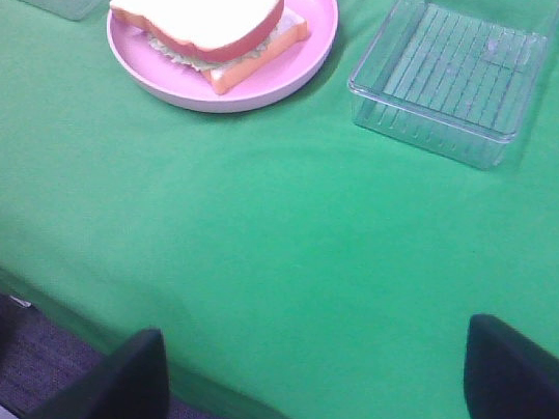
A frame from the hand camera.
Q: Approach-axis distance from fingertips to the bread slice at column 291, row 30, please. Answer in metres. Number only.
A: 0.400
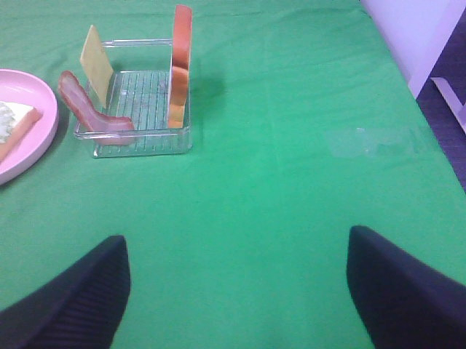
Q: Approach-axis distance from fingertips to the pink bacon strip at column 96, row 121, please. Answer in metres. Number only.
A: 0.340
